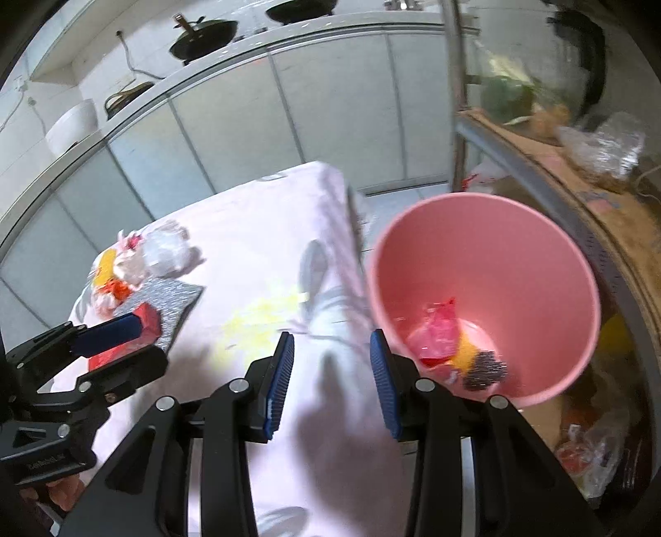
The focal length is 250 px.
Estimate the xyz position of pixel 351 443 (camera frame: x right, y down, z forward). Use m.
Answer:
(0.013, 0.106, 0.132)

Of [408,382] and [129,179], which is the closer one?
[408,382]

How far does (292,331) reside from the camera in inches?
7.81

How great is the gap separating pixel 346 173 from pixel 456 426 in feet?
3.369

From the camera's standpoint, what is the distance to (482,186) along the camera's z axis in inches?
17.19

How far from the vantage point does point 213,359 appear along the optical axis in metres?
0.197

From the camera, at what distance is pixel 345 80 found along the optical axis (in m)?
0.684

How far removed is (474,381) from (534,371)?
0.316 ft

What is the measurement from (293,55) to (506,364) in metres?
0.982

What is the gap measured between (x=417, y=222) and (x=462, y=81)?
0.350 meters

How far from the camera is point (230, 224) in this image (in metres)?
0.314

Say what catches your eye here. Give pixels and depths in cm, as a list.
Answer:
- white-clothed table (255, 231): 29.2 cm
- pink bin (487, 255): 27.8 cm

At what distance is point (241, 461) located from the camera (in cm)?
4.9

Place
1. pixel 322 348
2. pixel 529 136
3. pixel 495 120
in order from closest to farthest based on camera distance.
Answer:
1. pixel 322 348
2. pixel 529 136
3. pixel 495 120

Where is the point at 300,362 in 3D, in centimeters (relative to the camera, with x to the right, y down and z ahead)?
(-2.3, 6.6, 17.9)

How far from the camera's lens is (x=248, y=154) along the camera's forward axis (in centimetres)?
86.5

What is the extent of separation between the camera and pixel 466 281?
320mm

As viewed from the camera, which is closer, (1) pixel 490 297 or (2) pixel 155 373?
(2) pixel 155 373
